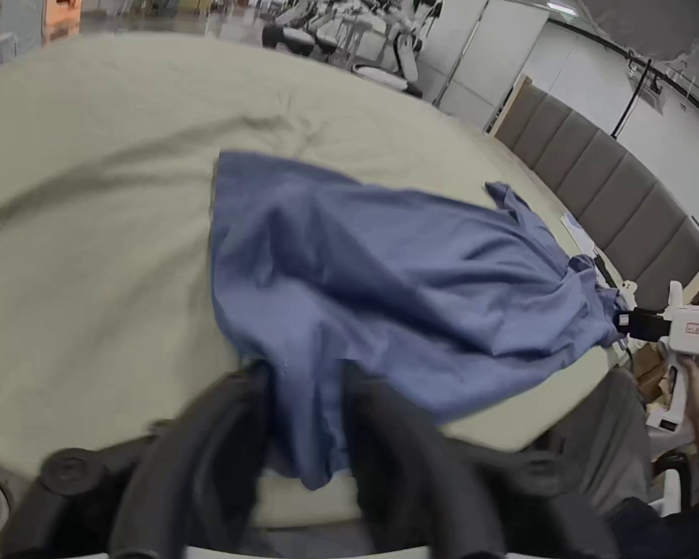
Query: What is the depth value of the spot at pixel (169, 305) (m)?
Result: About 0.143 meters
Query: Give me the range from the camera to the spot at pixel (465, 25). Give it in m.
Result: About 2.392 meters
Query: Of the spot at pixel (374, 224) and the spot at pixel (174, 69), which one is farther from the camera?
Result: The spot at pixel (174, 69)
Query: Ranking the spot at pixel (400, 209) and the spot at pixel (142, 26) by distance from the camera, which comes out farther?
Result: The spot at pixel (142, 26)
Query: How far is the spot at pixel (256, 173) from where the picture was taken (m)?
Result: About 0.232 meters
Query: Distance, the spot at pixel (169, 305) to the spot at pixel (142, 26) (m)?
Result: About 6.062 meters
